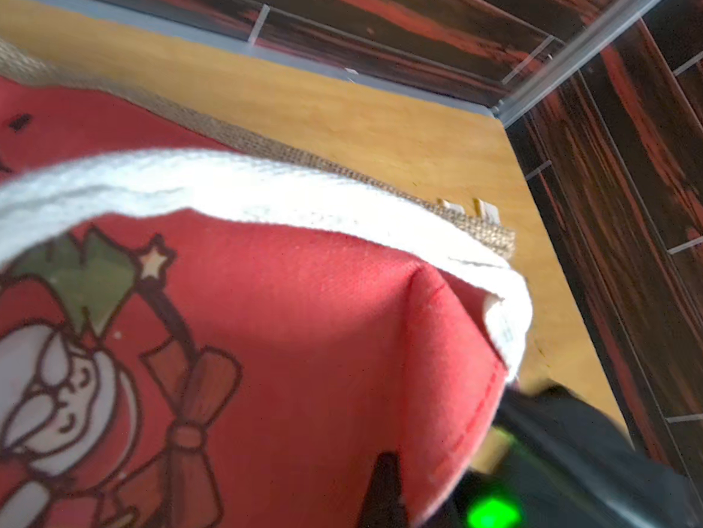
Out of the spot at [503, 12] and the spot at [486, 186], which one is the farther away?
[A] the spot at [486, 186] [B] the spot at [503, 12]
A
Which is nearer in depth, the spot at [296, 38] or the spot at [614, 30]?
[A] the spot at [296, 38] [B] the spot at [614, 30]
A
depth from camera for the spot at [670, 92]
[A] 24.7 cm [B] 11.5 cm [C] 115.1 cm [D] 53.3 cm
D
